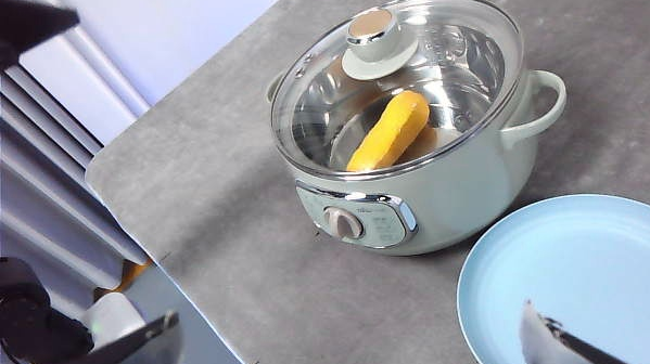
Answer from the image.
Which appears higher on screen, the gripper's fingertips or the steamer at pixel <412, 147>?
The steamer at pixel <412, 147>.
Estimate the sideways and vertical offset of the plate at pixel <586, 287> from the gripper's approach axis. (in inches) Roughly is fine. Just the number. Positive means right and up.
(8, -5)
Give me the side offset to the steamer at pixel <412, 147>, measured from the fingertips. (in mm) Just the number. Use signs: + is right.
61
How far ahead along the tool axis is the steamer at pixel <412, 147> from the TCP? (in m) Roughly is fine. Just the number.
0.39
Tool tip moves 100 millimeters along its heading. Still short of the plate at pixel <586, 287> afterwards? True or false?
True.
